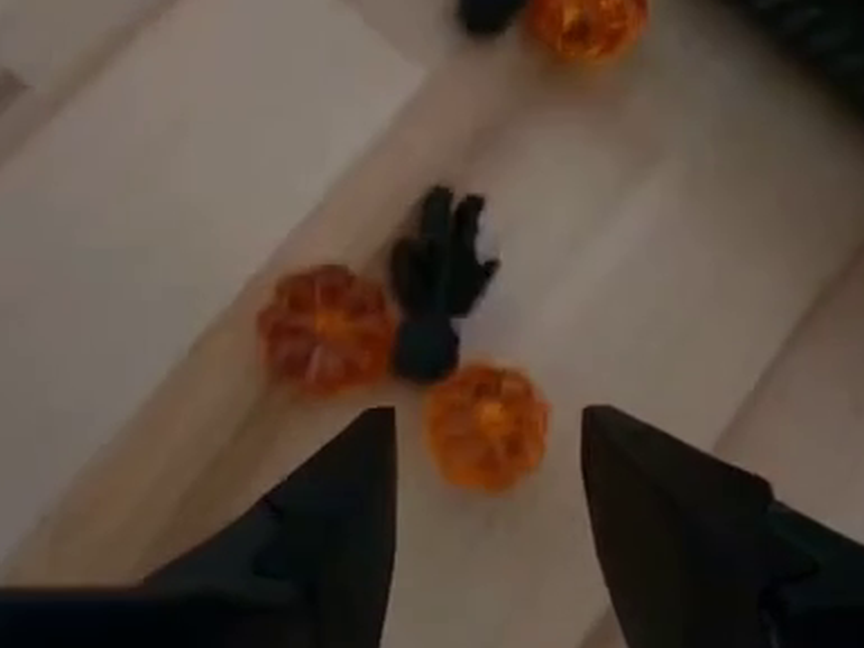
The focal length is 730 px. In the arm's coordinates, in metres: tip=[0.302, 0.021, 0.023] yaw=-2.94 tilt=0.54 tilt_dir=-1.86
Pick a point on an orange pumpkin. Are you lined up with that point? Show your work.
Orange pumpkin: at (488, 422)
Spot straight below the gripper: (459, 436)
Gap right in the image ~ 0.005 m
Gap up in the image ~ 0.002 m
Image right, in the arm's axes = (cos(yaw), sin(yaw)) = (cos(-2.94), sin(-2.94)) = (-0.980, -0.200)
Image up, in the arm's axes = (-sin(yaw), cos(yaw)) = (0.200, -0.980)
Move = gap right * image right + gap up * image up = 0.005 * (-0.980, -0.200) + 0.002 * (0.200, -0.980) = (-0.004, -0.003) m
Target = tip + move = (0.302, 0.021) + (-0.004, -0.003) = (0.298, 0.018) m
Distance to move = sqrt((-0.004)**2 + (-0.003)**2) = 0.005 m
Lined up (within 0.02 m)? 0.005 < 0.02, so yes
